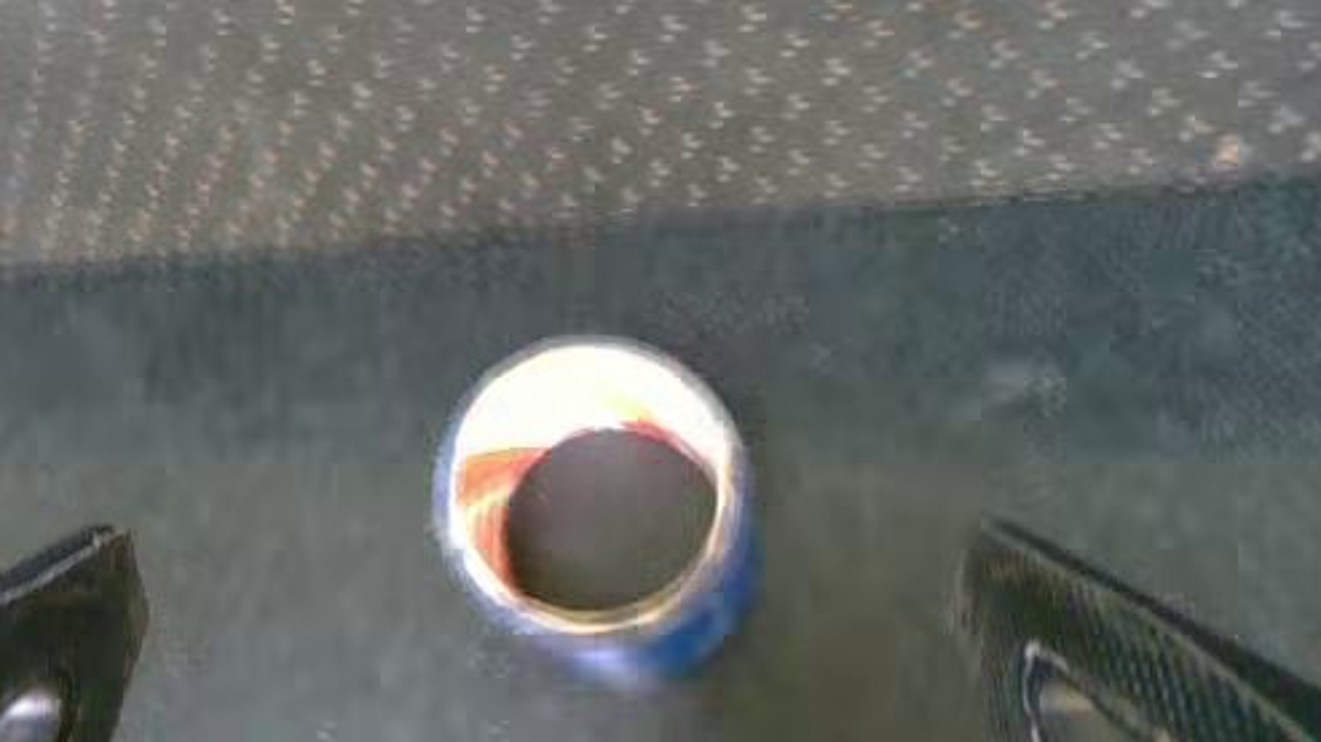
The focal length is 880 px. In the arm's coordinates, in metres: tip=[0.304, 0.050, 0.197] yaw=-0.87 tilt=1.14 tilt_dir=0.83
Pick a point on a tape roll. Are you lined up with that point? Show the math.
Tape roll: pixel (593, 515)
Spot straight below the gripper: below the picture
Offset right in the picture ≈ -0.038 m
Offset up in the picture ≈ 0.078 m
Picture right, in the arm's axes = (cos(yaw), sin(yaw)) = (cos(-0.87), sin(-0.87)) = (0.645, -0.764)
Picture up, in the arm's axes = (-sin(yaw), cos(yaw)) = (0.764, 0.645)
Move = offset right × picture right + offset up × picture up = -0.038 × (0.645, -0.764) + 0.078 × (0.764, 0.645) = (0.035, 0.079) m
Goal = tip + move = (0.304, 0.050) + (0.035, 0.079) = (0.339, 0.129) m
Length of the move = √(0.035² + 0.079²) = 0.086 m
Lined up (within 0.02 m)? 0.086 ≥ 0.02, so no
